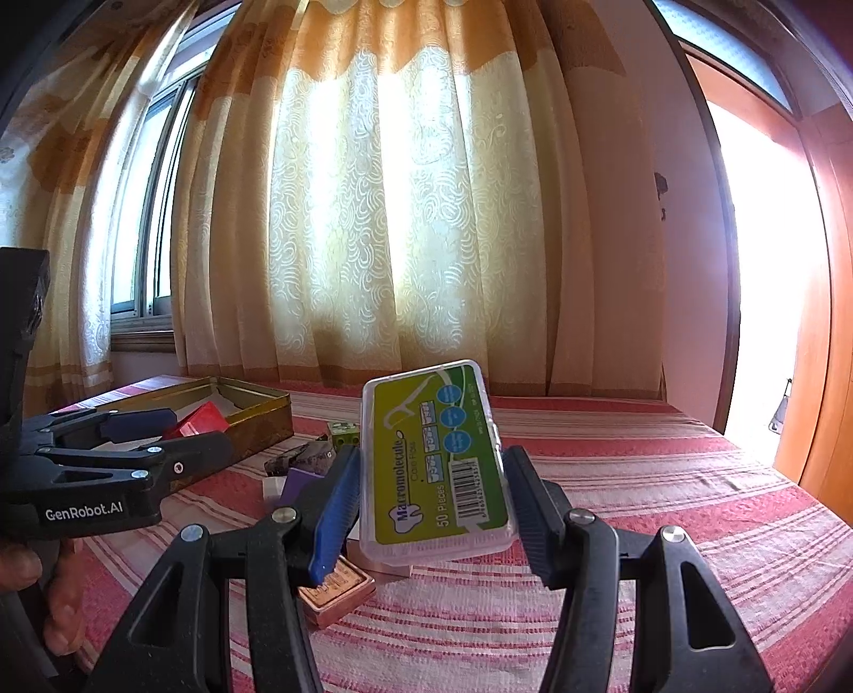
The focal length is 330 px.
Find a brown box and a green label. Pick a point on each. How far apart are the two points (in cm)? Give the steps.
Brown box: at (259, 422), depth ≈ 32.1 cm
Green label: at (436, 482), depth ≈ 10.2 cm
Difference in the image plane ≈ 19.1 cm
Depth difference = 32.1 - 10.2 = 21.9 cm
Distance = sqrt(difference in the image plane^2 + depth difference^2) = sqrt(19.1^2 + 21.9^2) = 29.1 cm
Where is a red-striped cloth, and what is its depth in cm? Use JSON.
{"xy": [475, 624], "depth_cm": 13.4}
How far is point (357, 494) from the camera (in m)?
0.104
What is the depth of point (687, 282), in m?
0.529
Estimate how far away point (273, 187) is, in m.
0.502
